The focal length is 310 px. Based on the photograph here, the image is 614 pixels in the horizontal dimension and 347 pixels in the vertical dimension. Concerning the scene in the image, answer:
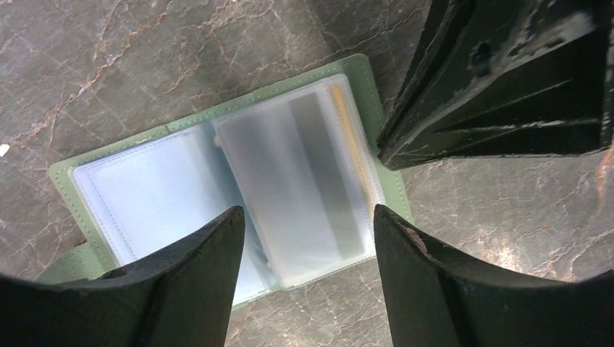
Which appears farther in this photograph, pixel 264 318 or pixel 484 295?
pixel 264 318

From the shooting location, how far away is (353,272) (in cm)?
18.2

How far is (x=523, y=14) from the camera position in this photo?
0.205 ft

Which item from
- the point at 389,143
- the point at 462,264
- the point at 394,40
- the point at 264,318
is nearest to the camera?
the point at 462,264

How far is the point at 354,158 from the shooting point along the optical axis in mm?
165

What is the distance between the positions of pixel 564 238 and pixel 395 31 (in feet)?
0.55

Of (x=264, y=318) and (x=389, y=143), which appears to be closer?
(x=389, y=143)

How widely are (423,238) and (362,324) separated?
115 mm

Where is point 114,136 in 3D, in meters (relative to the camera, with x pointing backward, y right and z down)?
(-0.149, -0.095, -0.018)

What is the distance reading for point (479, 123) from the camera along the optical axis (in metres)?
0.11

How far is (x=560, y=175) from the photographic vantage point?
18.5 cm

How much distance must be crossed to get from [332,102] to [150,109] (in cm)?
8.8

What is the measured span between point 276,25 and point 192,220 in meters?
0.11

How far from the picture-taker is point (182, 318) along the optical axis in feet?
0.26

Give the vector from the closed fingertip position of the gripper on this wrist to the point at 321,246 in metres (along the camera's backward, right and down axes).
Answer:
(-0.021, 0.007, 0.020)

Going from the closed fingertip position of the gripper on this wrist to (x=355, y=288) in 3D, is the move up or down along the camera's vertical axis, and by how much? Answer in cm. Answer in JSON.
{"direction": "down", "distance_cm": 4.8}

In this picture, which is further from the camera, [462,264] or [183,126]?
[183,126]

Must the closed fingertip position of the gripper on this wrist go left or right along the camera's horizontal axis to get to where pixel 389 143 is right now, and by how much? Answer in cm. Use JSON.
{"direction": "right", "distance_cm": 3.6}

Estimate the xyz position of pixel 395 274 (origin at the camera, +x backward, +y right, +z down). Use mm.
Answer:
(-110, 30, 35)

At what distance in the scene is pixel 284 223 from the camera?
0.17m

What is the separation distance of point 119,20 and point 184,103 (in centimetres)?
4.4

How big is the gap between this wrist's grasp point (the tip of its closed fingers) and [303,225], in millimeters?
21

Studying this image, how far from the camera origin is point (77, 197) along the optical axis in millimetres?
153

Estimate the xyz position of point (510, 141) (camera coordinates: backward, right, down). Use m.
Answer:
(-0.120, 0.077, -0.013)

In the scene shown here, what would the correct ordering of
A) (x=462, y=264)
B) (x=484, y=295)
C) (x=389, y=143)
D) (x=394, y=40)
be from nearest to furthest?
(x=484, y=295) < (x=462, y=264) < (x=389, y=143) < (x=394, y=40)

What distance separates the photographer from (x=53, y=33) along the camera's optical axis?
0.14 metres
